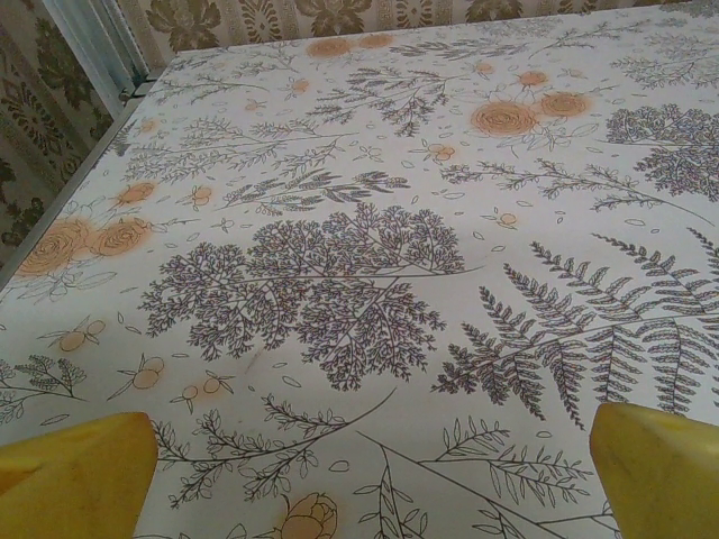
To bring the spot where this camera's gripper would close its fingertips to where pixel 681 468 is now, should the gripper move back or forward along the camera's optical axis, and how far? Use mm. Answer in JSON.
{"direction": "back", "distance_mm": 26}

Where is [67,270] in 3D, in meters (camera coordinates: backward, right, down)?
(-0.234, -0.160, 0.000)

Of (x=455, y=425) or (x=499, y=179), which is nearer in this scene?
(x=455, y=425)

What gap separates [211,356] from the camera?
18.8cm

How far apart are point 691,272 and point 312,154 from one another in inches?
8.25

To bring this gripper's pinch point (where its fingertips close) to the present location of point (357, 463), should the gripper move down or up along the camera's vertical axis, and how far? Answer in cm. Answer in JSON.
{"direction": "down", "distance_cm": 3.3}

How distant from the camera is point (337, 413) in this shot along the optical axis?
16.5 cm

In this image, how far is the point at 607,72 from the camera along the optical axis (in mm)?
302

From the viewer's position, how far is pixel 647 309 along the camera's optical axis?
7.03 inches

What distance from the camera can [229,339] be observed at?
19.3 centimetres

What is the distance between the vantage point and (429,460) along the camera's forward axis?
15.0cm

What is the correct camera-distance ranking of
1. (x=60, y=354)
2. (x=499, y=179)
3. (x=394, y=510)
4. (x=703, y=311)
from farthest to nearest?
(x=499, y=179) → (x=60, y=354) → (x=703, y=311) → (x=394, y=510)

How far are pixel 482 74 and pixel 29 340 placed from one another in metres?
0.324

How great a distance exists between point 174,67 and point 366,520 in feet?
1.314

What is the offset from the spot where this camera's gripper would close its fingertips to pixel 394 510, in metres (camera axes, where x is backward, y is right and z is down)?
(-0.048, 0.008, 0.044)

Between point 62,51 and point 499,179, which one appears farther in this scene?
point 62,51

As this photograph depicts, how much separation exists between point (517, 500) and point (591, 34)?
1.163 feet

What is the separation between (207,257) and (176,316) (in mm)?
37

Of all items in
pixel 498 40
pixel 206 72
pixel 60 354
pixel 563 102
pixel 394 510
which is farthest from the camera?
pixel 206 72

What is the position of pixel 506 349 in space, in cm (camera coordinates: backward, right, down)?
(-17.4, 5.7, 3.2)

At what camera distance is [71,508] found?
7.0 centimetres

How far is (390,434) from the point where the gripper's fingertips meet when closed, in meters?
0.069

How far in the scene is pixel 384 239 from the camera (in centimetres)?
22.2

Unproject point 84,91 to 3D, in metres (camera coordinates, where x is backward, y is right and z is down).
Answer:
(-0.404, -0.260, -0.167)

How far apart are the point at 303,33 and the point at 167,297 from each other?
31.2cm

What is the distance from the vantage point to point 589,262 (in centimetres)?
19.8

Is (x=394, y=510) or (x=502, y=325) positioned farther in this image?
(x=502, y=325)
